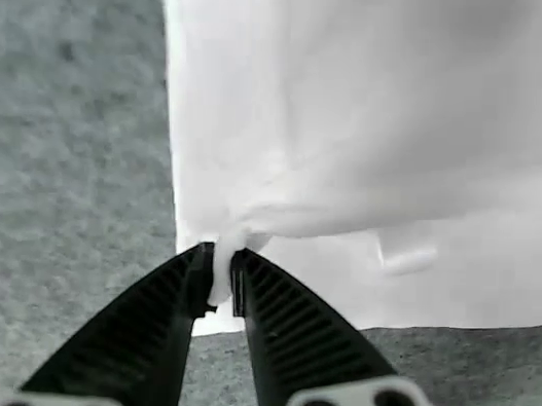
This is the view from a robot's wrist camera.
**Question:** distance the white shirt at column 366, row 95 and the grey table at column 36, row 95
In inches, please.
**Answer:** Roughly 3.0 in in a straight line.

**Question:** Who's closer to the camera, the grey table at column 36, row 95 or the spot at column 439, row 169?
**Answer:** That's the grey table at column 36, row 95.

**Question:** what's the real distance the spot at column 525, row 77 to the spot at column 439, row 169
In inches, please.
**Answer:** My estimate is 1.1 in.

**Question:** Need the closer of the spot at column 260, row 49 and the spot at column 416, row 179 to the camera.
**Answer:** Pretty sure it's the spot at column 260, row 49.

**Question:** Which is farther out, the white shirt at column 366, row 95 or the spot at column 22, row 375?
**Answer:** The spot at column 22, row 375 is the more distant one.

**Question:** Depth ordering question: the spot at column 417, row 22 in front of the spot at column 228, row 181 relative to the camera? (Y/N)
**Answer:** Y

